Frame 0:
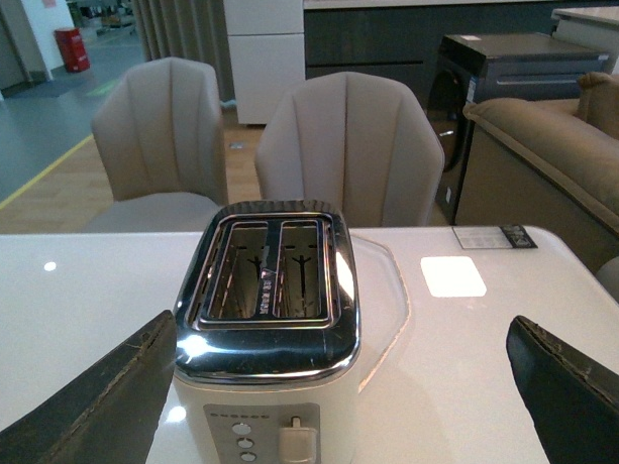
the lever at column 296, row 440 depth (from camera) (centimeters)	28.8
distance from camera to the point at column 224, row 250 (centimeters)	40.0
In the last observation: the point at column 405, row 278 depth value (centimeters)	64.5
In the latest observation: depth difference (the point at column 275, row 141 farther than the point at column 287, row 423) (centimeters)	74.3
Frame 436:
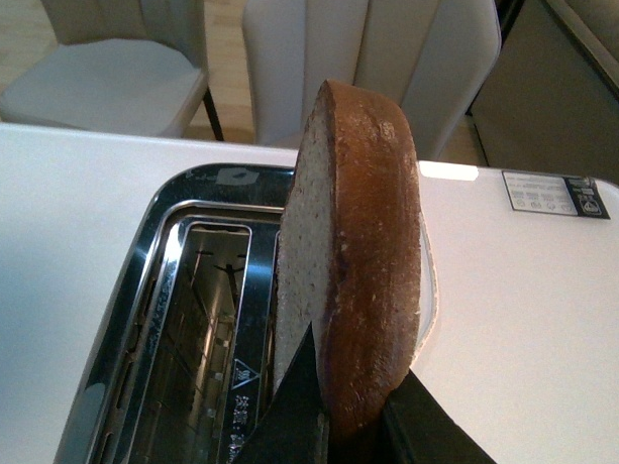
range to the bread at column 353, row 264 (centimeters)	7.0
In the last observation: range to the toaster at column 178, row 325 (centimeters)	22.2
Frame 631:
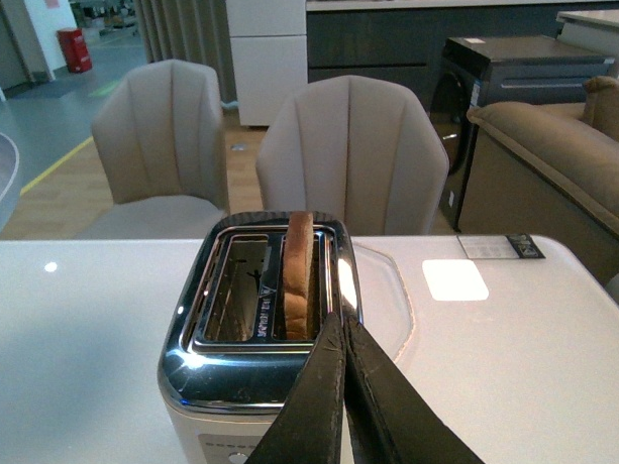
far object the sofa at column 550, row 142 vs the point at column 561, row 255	sofa at column 550, row 142
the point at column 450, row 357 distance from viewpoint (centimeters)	51.8
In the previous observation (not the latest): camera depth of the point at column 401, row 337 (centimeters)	7.0
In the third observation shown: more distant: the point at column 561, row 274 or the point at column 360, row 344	point at column 561, row 274
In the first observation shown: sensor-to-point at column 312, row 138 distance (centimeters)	108.3
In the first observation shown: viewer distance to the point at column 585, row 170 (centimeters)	110.0
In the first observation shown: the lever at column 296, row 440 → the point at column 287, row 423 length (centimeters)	1.3
